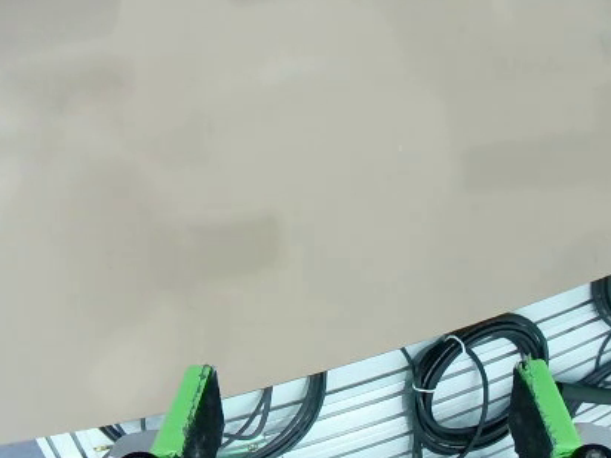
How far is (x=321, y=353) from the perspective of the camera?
14.07 inches

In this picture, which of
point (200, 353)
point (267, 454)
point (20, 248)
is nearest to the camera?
point (20, 248)

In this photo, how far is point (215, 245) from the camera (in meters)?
0.321

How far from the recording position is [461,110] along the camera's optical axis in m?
0.331

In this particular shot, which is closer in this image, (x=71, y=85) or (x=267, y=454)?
(x=71, y=85)

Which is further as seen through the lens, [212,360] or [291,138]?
[212,360]

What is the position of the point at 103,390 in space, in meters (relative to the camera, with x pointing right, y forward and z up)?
(-0.137, 0.331, -0.107)

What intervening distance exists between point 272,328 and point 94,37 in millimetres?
209

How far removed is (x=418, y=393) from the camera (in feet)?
1.772

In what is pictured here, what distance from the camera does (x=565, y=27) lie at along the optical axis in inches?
12.98

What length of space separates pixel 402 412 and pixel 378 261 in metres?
0.293

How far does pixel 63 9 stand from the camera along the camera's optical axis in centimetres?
26.3

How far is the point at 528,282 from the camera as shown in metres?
0.381

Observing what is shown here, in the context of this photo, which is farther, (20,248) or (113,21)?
(20,248)

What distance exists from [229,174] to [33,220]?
12.2 centimetres

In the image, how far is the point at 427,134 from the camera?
0.330m

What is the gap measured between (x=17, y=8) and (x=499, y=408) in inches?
24.57

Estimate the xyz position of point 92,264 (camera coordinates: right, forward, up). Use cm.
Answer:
(-12.9, 30.8, -2.1)

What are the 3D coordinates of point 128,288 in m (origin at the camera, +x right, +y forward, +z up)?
(-0.109, 0.316, -0.036)

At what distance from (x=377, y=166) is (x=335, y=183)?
2.8 centimetres

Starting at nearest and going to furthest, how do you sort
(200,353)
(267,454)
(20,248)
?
1. (20,248)
2. (200,353)
3. (267,454)

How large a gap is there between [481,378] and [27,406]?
18.61 inches

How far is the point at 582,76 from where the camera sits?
343 mm
